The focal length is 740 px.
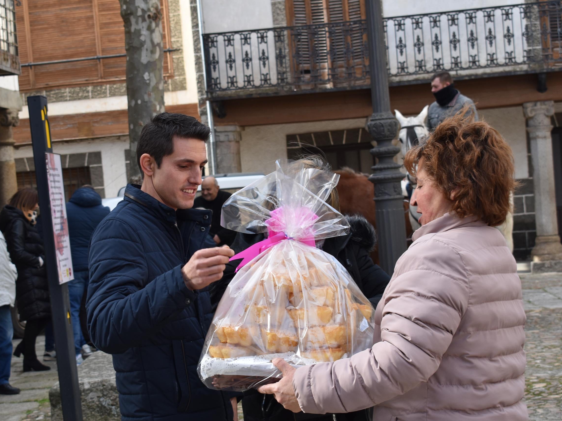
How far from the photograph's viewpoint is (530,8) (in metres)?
14.2

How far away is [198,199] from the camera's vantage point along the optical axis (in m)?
8.38

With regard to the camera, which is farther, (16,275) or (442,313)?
(16,275)

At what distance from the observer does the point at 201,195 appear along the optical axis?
27.4 feet

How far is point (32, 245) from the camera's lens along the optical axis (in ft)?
23.7

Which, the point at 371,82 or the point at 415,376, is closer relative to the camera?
the point at 415,376

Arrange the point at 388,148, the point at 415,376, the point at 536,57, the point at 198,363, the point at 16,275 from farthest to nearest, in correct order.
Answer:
the point at 536,57
the point at 16,275
the point at 388,148
the point at 198,363
the point at 415,376

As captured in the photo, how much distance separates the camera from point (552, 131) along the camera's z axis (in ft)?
50.5

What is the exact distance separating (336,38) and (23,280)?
9235mm

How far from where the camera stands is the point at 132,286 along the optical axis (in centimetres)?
205

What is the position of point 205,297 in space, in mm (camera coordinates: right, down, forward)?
(-246, 286, 2428)

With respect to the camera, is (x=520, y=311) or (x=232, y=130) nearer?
(x=520, y=311)

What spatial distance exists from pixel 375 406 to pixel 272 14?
1333 centimetres

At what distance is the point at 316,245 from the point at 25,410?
159 inches

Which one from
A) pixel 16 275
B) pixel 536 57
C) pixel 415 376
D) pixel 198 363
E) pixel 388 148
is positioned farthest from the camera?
pixel 536 57

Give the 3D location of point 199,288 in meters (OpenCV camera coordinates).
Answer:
(-0.21, 0.20, 1.94)

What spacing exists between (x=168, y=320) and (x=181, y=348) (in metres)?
0.27

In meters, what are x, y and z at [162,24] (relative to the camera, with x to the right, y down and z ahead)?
(-2.44, -3.84, 15.30)

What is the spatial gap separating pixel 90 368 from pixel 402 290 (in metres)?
3.51

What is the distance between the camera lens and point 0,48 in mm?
10794

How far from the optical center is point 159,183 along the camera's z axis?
7.36 ft

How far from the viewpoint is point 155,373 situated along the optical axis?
84.9 inches

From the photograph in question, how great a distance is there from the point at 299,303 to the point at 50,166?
2.65 meters
